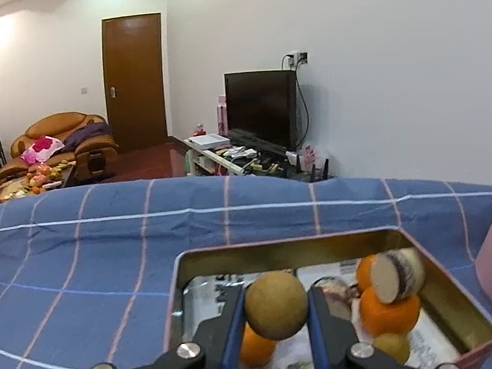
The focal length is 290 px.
1. Does the small tan round fruit at (277, 297) surpass 2 inches in width? (yes/no)
no
2. Does the small tan round fruit at (277, 297) or the blue checked cloth sit farther from the camera? Answer in a sentence.
That would be the blue checked cloth.
